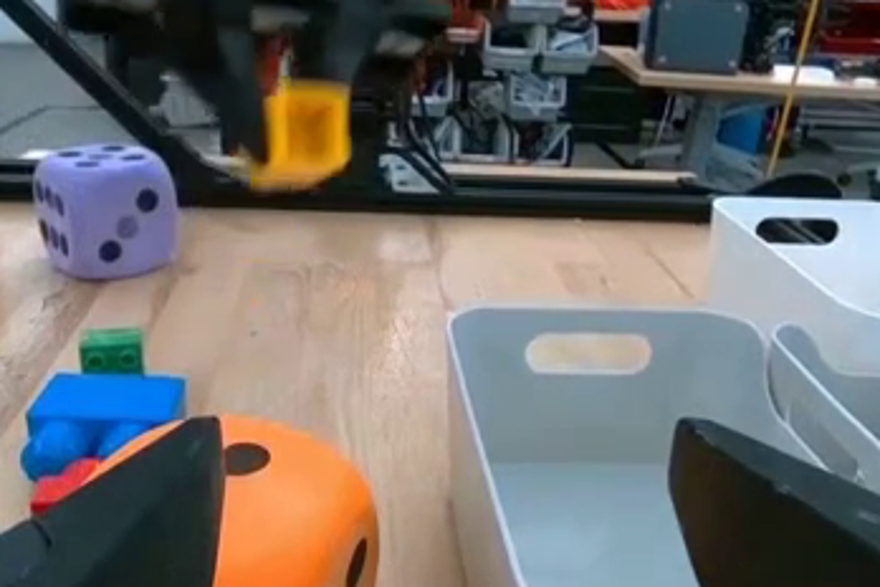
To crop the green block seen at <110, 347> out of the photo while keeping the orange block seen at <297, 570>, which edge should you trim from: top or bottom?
Top
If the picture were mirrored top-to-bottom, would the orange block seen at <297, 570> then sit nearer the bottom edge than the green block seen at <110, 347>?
No
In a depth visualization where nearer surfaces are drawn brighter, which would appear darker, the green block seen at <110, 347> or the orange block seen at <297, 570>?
The green block
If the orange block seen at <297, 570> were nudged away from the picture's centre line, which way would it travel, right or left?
Left
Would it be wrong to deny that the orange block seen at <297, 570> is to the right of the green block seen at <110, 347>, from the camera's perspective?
Yes
